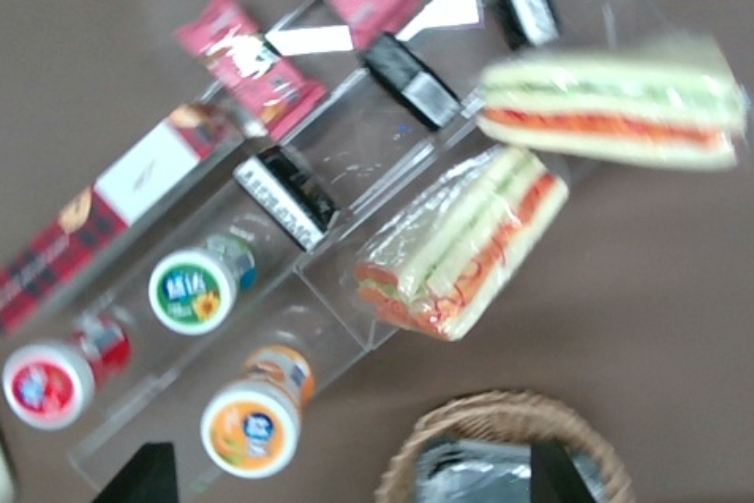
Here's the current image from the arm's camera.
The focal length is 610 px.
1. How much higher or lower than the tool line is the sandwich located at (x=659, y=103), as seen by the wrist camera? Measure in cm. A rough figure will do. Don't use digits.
Up ten centimetres.
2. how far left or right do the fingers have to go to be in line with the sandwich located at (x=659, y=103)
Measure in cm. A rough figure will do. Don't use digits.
Right fourteen centimetres.
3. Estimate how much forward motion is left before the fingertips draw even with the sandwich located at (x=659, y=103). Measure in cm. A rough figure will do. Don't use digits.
Seventeen centimetres.
